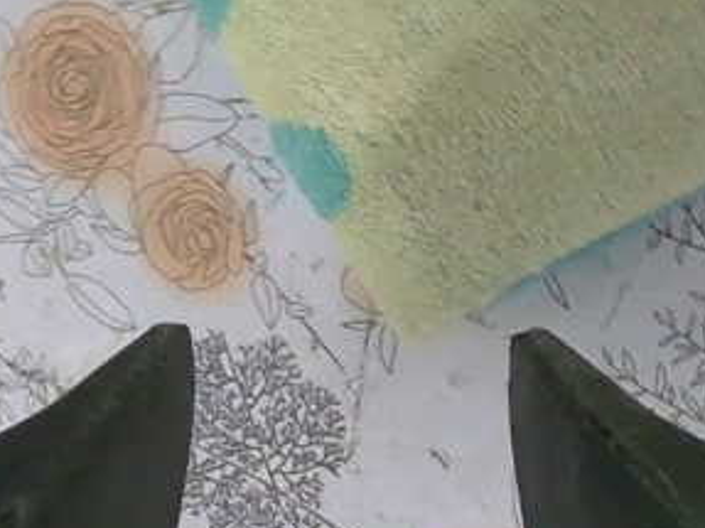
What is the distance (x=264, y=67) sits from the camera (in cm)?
20.5

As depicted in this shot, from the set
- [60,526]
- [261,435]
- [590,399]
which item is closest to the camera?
[60,526]

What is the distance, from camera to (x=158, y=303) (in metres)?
0.24

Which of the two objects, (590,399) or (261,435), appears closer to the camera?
(590,399)

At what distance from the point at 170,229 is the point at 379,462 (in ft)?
0.23

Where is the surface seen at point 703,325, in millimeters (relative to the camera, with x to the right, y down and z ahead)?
(67, 12, 204)

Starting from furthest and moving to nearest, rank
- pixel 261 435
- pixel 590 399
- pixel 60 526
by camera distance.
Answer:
pixel 261 435, pixel 590 399, pixel 60 526

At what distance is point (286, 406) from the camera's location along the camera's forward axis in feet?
0.78

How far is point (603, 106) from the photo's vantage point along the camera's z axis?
0.19 metres

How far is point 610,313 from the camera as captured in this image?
0.21 metres

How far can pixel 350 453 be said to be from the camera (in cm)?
23.4

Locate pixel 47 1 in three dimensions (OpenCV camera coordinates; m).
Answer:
(-0.068, -0.059, 0.237)

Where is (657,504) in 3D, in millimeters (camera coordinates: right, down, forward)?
(24, 19, 85)

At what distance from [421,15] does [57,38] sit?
0.09m

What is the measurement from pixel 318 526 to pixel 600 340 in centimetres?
7.8

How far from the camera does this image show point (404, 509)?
23.3 centimetres

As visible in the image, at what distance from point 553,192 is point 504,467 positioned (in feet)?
0.20

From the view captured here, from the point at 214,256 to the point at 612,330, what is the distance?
8.7 centimetres

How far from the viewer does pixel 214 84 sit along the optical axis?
227 millimetres

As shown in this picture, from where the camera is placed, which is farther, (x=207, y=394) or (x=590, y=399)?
(x=207, y=394)

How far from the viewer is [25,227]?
0.25 m

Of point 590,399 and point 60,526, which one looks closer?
point 60,526

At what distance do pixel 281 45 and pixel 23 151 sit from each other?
0.08m
